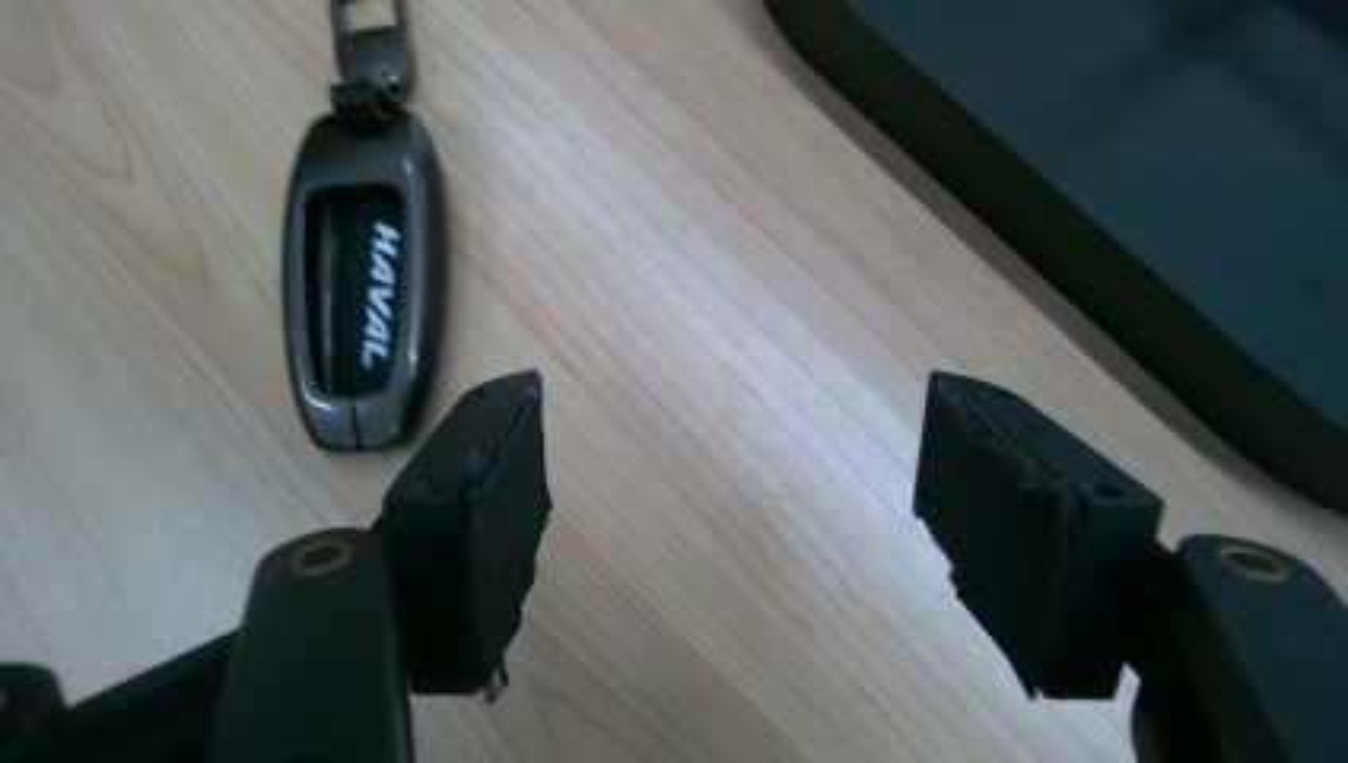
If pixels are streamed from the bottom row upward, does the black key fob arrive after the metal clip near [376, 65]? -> no
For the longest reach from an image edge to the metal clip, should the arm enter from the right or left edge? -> right
